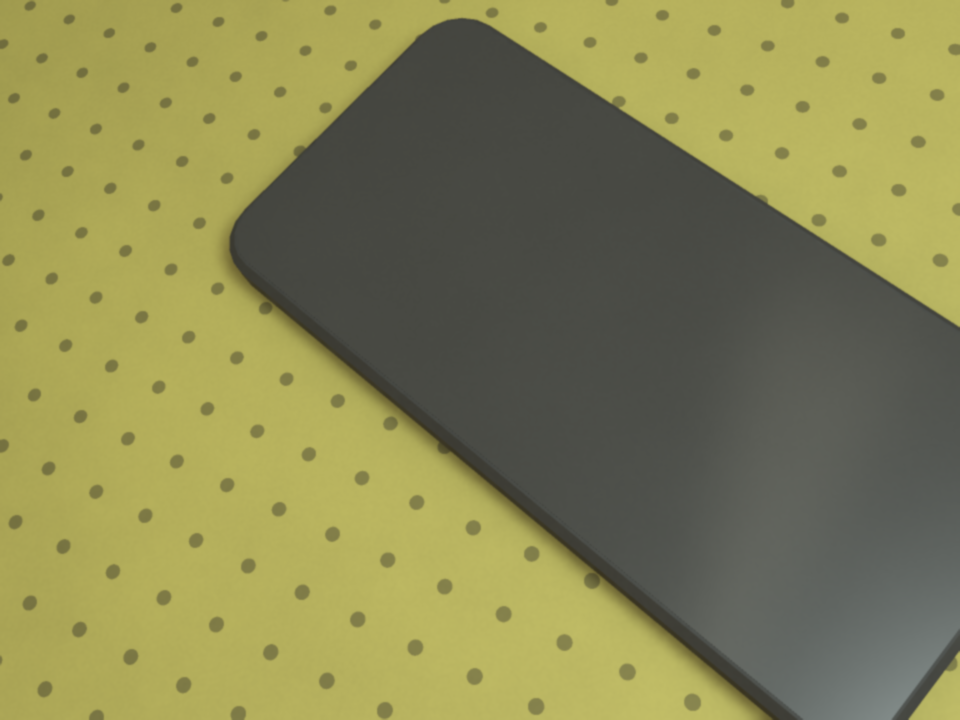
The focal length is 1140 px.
<question>Range to the spot at 303,242? Roughly is fine.</question>
<answer>approx. 21 cm</answer>
<question>depth of the spot at 763,525
Roughly is fine.</question>
<answer>approx. 18 cm</answer>
<question>Estimate how far from the lens the spot at 645,217 is. Roughly is fine.</question>
<answer>approx. 20 cm</answer>
<question>What's the depth to the spot at 711,520? Roughly is fine.</question>
<answer>approx. 18 cm</answer>
<question>closest to cam between the spot at 910,631 and the spot at 40,375?</question>
<answer>the spot at 910,631</answer>
